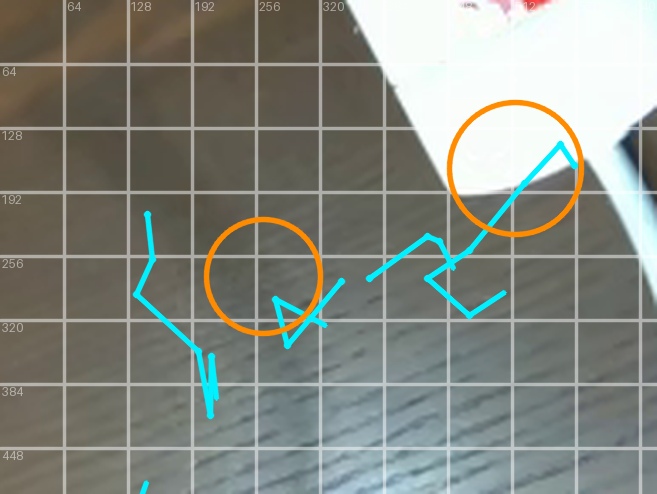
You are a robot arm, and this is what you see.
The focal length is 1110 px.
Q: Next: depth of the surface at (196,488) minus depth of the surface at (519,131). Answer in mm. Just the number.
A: 63
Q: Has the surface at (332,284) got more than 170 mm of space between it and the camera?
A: Yes
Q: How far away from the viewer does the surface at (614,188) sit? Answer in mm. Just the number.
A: 255
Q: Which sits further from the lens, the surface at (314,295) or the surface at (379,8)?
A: surface at (314,295)
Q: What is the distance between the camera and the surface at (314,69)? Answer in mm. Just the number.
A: 273
